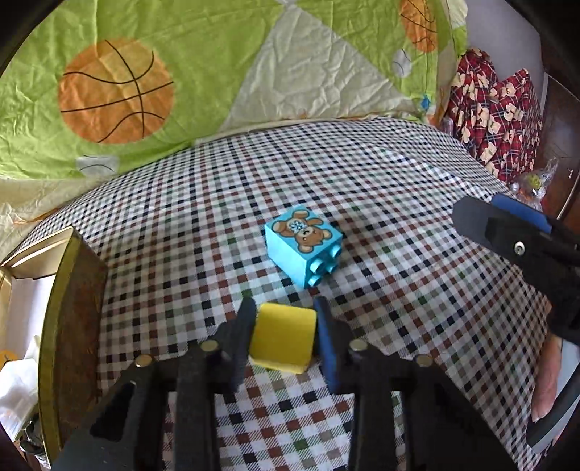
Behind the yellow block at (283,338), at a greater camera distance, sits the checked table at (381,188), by 4.6 inches.
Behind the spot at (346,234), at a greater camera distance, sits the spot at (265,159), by 3.0 inches.
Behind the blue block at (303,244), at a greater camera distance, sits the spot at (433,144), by 6.9 inches.
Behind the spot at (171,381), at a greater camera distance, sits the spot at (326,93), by 8.8 inches.
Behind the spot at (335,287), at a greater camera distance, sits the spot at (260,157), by 4.4 inches.
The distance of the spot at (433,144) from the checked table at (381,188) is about 8.8 inches.
